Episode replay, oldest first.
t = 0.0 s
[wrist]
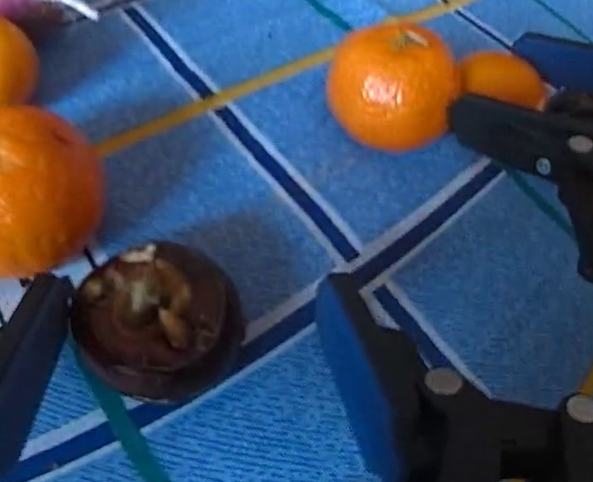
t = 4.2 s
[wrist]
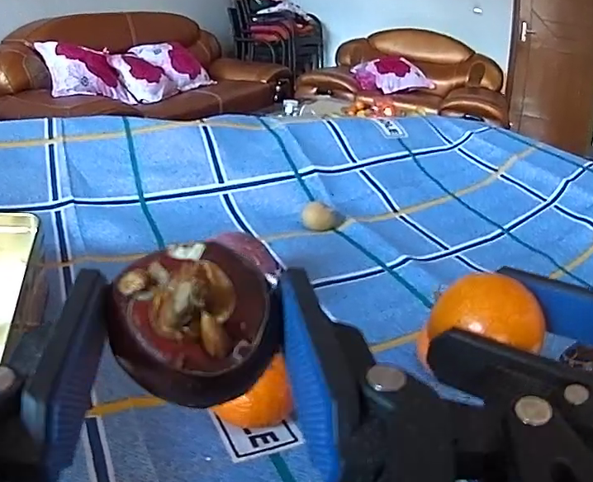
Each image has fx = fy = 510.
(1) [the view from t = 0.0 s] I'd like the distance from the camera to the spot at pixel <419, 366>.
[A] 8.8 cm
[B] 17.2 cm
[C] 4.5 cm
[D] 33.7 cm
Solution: A
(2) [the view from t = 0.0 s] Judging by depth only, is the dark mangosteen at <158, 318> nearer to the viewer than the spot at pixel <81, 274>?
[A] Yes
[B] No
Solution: A
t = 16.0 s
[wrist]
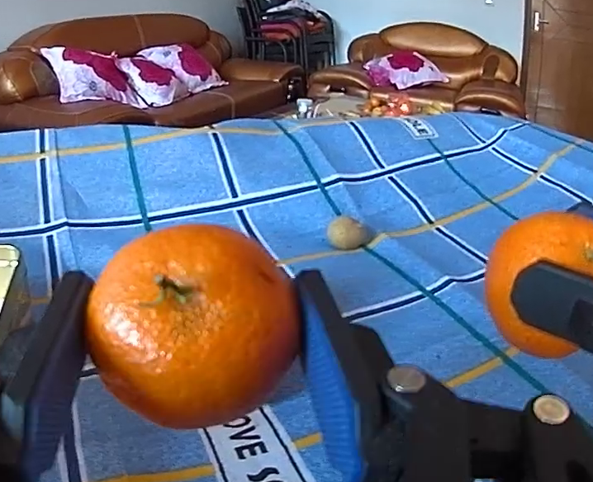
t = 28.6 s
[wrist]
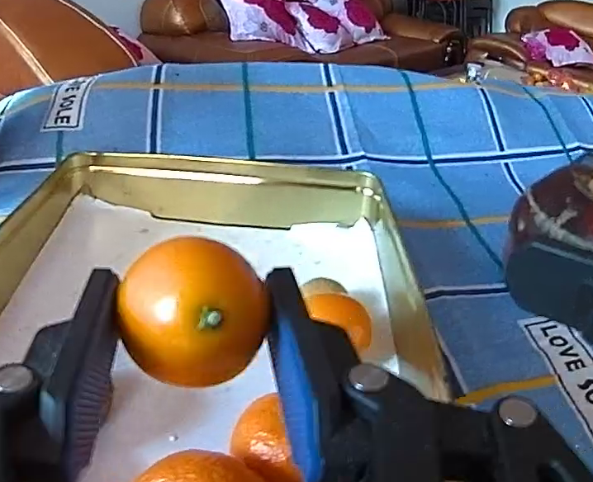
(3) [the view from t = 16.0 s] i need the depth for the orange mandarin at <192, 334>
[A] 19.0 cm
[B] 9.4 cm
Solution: B
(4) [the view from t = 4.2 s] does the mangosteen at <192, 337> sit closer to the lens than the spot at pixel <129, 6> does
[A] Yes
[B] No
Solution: A
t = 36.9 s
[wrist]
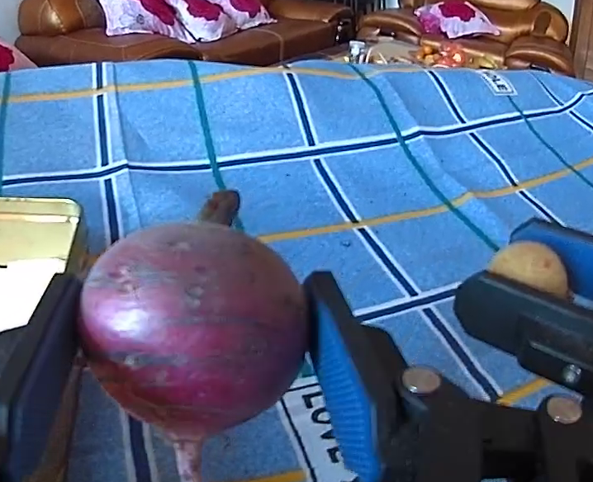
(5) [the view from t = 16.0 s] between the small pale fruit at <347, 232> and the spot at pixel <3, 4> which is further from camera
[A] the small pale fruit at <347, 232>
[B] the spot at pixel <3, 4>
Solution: B
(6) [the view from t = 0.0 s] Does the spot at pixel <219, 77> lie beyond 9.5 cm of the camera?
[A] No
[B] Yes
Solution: B
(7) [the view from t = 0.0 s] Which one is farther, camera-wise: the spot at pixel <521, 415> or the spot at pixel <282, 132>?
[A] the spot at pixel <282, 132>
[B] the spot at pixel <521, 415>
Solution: A
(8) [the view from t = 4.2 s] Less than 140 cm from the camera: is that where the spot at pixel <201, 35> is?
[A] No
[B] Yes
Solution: A
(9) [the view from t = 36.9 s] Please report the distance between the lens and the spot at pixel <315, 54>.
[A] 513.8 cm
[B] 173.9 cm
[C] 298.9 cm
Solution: C
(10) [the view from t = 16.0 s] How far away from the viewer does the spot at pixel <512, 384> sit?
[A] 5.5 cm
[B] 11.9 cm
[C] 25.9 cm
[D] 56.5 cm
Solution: C
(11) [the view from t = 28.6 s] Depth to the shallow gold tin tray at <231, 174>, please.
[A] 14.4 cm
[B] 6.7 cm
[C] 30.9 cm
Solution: C
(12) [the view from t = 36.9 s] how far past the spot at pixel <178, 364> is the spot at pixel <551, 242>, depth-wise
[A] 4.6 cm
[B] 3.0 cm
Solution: A
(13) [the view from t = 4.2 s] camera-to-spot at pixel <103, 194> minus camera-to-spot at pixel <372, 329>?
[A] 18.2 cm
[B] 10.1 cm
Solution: B
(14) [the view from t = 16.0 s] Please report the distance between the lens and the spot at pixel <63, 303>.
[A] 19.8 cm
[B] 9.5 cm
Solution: B
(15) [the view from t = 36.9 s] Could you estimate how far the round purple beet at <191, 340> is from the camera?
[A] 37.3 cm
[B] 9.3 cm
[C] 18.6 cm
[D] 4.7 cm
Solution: B
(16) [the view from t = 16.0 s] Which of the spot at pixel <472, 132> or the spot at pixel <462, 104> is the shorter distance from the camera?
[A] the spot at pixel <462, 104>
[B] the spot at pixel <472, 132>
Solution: B
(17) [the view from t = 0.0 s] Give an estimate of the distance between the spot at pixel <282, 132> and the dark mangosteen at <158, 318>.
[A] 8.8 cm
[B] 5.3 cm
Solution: A
